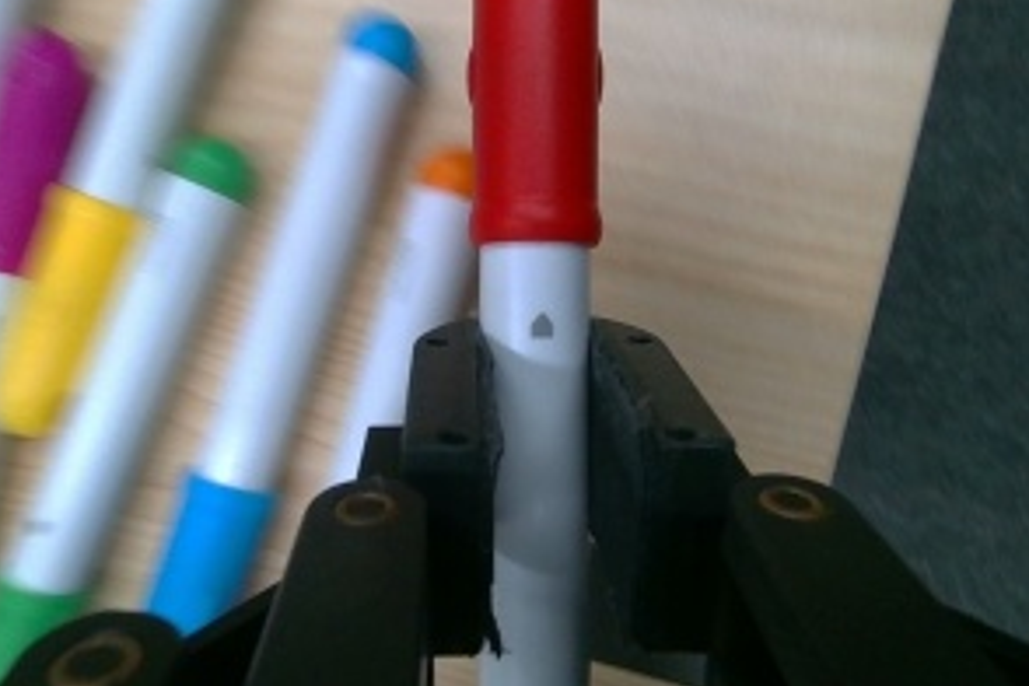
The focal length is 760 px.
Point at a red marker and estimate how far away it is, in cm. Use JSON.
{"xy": [533, 61], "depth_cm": 9.0}
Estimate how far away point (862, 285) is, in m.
0.139
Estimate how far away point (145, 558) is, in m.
0.151
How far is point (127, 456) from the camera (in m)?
0.144
